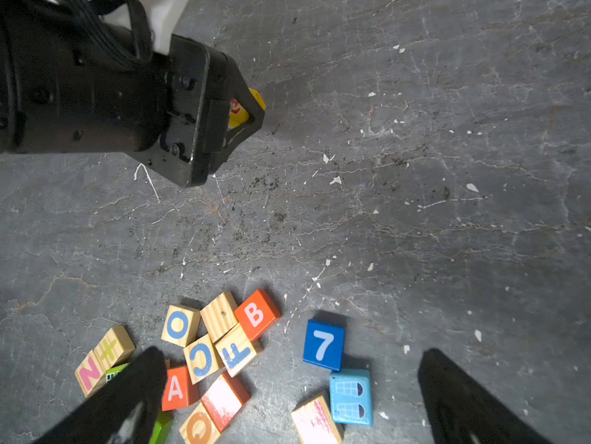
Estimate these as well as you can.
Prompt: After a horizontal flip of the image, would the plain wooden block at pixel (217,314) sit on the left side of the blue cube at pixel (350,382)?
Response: No.

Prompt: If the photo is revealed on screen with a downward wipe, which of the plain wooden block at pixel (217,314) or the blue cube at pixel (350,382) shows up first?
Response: The plain wooden block.

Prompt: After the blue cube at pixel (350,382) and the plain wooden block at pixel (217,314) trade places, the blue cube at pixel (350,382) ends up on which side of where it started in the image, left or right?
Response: Left.

